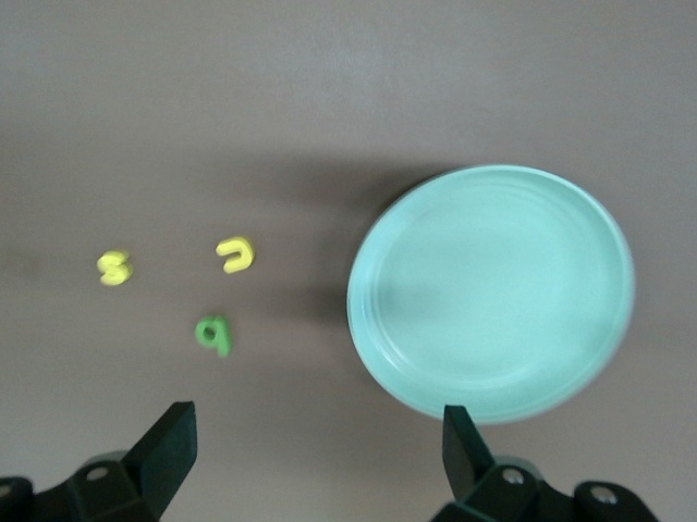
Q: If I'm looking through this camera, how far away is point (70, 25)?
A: around 27.9 cm
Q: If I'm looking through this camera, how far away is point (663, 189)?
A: around 29.1 cm
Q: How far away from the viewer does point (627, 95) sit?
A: around 27.3 cm
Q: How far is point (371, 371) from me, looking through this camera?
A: around 31.7 cm
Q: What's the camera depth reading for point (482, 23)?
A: around 26.5 cm
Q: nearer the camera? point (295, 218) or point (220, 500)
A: point (295, 218)
